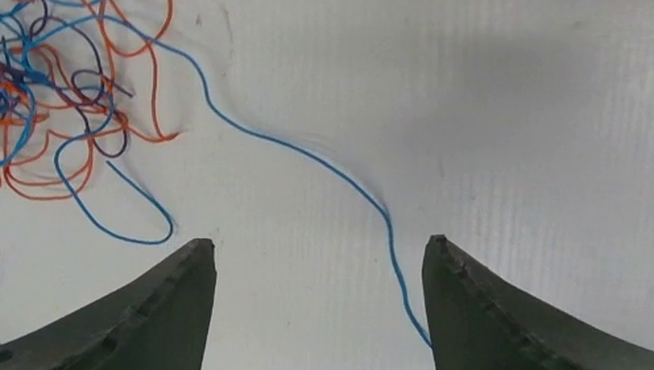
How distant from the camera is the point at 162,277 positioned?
0.111m

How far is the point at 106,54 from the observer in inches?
12.32

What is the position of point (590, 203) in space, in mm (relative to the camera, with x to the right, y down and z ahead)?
(112, 8, 246)

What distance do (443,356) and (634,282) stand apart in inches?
6.50

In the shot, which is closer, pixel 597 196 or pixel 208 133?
pixel 597 196

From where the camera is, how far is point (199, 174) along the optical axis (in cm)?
31.2

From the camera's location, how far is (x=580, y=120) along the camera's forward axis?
0.238 metres

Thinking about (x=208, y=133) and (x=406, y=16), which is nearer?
(x=406, y=16)

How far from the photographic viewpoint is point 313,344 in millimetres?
317

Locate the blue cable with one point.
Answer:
(344, 179)

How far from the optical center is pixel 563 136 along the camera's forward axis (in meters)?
0.242

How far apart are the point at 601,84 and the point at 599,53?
1.3cm

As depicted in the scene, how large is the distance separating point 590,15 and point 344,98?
11.0 centimetres

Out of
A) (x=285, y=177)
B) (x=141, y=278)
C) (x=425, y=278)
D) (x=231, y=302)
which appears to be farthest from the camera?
(x=231, y=302)

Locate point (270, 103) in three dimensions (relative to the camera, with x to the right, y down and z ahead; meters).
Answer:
(-0.029, -0.042, 0.286)

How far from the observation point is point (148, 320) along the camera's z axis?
0.091 m

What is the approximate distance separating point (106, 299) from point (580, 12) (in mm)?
209

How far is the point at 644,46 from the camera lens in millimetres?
222
